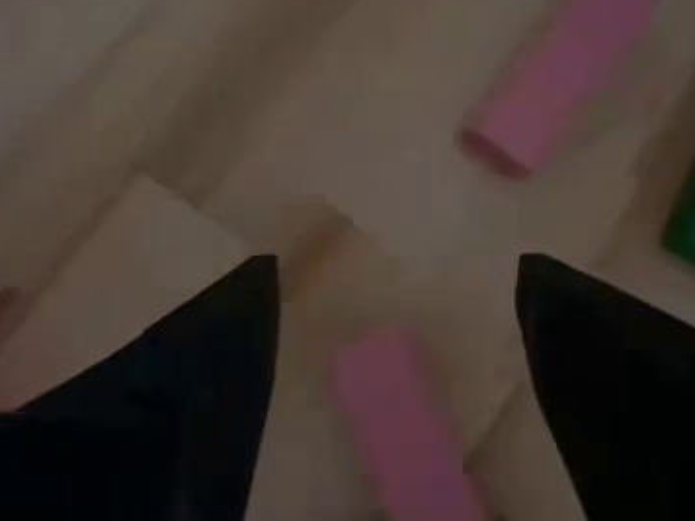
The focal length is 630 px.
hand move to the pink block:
1 centimetre right, 8 centimetres down, 6 centimetres forward.
